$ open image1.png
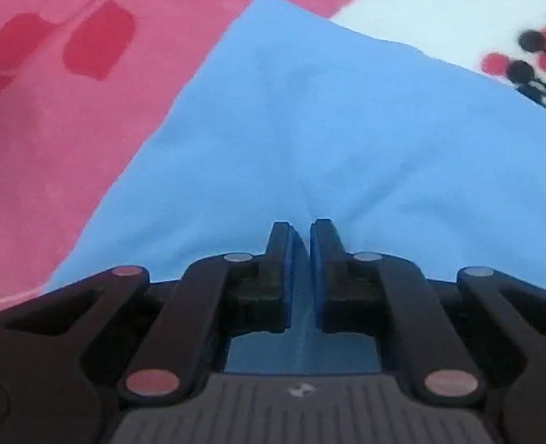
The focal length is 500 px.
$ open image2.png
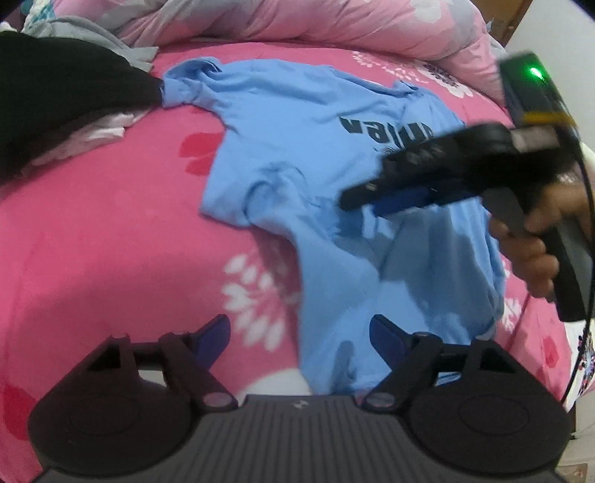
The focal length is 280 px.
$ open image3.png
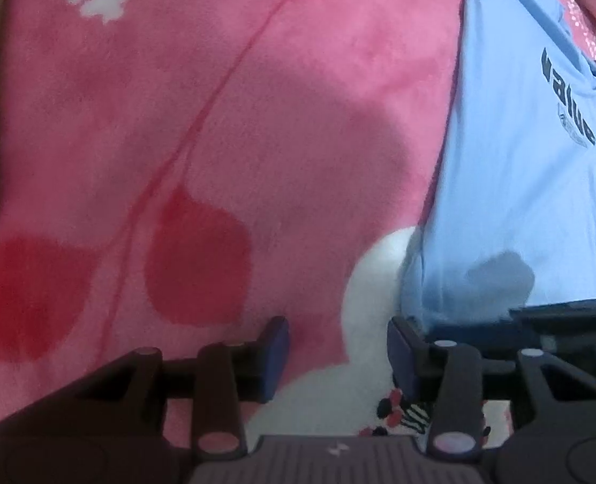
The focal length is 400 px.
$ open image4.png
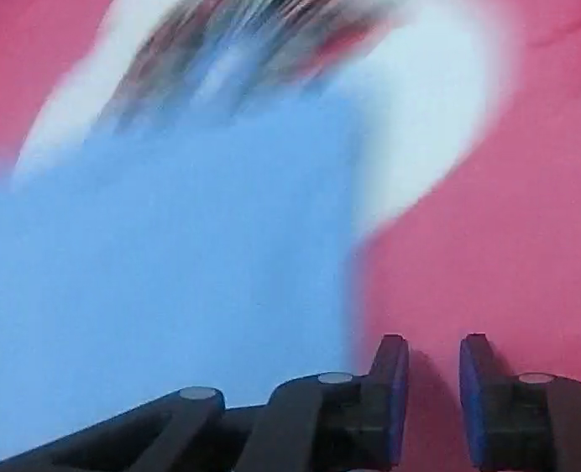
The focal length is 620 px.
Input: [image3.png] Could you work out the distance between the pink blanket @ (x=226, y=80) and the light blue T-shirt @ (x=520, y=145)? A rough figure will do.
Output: about 27cm
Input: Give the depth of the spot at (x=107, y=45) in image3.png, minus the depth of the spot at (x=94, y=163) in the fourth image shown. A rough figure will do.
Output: -13cm
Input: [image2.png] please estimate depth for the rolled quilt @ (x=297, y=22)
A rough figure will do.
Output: about 41cm
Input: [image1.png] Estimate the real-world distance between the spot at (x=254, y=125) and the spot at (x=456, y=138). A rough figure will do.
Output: about 6cm
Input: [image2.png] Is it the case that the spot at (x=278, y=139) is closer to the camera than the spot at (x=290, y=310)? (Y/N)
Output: N
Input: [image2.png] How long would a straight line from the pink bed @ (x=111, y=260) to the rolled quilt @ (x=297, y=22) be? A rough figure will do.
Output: about 53cm
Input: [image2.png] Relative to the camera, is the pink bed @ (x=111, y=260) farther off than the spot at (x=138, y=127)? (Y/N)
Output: N
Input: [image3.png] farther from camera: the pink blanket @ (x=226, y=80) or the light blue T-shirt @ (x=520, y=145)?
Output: the light blue T-shirt
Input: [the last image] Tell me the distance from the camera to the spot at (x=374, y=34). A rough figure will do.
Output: about 22cm
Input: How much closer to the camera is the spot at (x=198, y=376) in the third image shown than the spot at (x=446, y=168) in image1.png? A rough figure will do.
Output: 5cm
